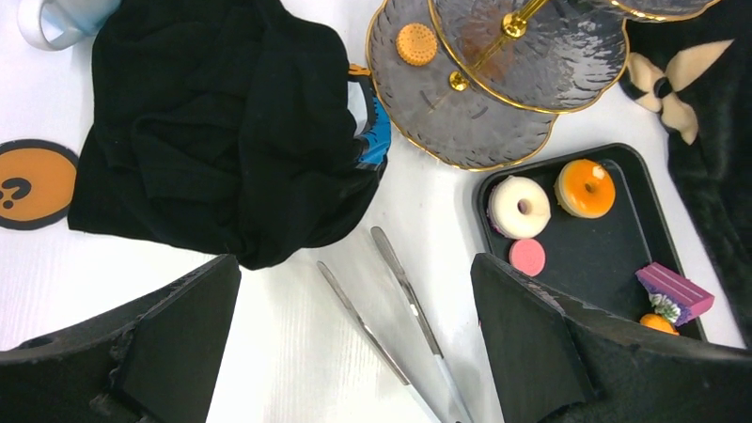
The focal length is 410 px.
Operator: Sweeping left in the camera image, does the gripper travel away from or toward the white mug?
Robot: toward
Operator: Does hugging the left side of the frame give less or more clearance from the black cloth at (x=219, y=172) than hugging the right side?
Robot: less
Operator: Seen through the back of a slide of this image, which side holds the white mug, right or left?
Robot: right
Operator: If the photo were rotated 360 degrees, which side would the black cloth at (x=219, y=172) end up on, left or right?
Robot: left
